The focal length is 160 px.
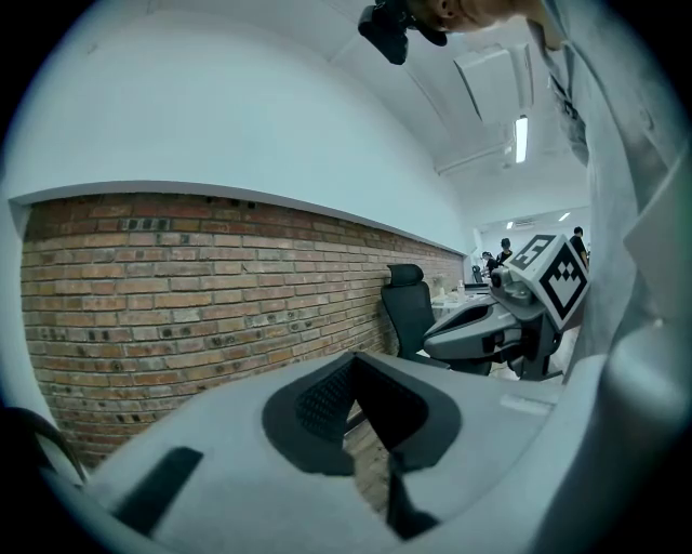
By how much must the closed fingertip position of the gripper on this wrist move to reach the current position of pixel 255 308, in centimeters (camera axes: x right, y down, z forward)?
(-41.5, 9.7, 53.5)

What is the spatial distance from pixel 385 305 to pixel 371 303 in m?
0.13

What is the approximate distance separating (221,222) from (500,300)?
0.87 metres

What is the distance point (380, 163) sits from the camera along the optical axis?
112.6 cm

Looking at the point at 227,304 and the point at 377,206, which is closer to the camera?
the point at 227,304

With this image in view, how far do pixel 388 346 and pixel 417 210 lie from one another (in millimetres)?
1306

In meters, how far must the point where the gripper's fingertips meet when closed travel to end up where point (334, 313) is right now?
0.84

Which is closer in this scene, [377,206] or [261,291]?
[261,291]

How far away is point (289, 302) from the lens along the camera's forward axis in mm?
754

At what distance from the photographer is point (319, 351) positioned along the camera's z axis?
2.740 ft

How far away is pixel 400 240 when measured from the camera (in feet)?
4.84

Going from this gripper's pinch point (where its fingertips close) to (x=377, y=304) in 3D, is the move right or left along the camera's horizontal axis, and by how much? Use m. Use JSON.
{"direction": "right", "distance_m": 0.207}

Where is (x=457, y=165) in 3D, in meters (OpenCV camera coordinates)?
(1.743, -1.757, 2.023)

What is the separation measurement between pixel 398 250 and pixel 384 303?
613 millimetres

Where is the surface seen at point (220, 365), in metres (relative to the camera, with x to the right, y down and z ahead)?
(-0.529, 0.373, 0.513)

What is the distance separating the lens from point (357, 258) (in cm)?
108.1

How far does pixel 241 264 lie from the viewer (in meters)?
0.62

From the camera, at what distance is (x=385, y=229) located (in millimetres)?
1221

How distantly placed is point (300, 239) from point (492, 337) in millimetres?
830

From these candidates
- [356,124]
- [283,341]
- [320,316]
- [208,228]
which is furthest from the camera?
[356,124]

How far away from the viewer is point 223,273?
1.861 ft

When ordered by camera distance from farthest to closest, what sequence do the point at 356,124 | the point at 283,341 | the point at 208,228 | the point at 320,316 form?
the point at 356,124 → the point at 320,316 → the point at 283,341 → the point at 208,228

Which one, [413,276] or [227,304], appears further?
[413,276]

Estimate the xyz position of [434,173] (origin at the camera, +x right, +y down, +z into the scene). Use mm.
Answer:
(1329, -1579, 2133)

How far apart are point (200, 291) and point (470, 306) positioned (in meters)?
0.81

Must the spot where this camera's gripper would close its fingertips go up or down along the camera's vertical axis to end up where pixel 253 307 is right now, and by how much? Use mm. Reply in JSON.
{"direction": "down", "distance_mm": 91}

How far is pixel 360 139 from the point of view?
3.285 feet
